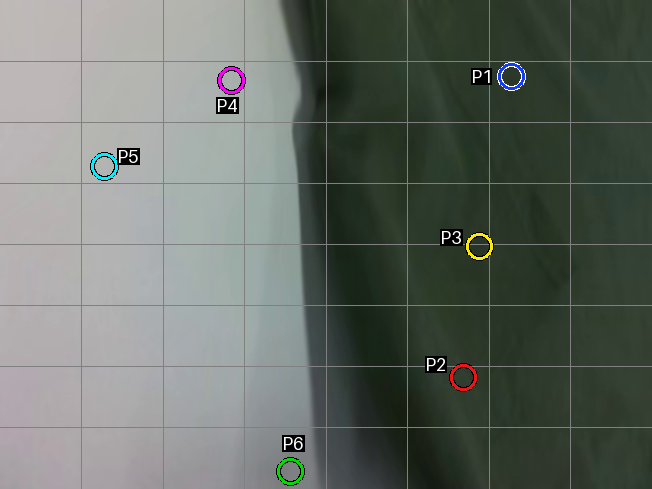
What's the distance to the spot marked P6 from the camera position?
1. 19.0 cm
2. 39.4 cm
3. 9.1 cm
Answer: 1
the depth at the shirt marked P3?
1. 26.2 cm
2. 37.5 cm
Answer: 1
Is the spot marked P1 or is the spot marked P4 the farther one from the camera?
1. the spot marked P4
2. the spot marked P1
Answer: 2
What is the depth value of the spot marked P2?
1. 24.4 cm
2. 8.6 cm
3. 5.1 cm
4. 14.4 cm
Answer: 1
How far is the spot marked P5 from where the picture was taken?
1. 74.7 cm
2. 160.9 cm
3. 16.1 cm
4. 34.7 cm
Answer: 3
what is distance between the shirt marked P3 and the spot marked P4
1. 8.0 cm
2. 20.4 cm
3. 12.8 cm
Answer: 3
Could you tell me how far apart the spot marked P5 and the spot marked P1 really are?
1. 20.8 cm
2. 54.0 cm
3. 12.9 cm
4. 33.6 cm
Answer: 1
